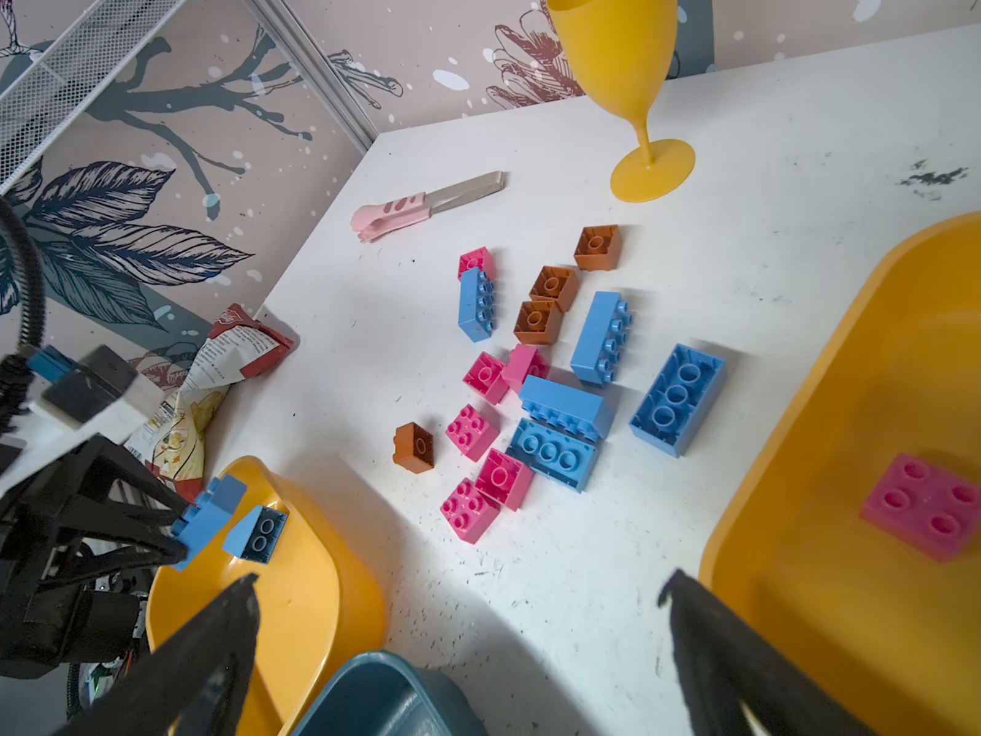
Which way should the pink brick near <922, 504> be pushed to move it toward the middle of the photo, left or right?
left
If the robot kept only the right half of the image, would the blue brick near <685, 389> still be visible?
yes
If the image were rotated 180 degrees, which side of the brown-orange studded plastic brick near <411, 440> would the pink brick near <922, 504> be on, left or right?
left
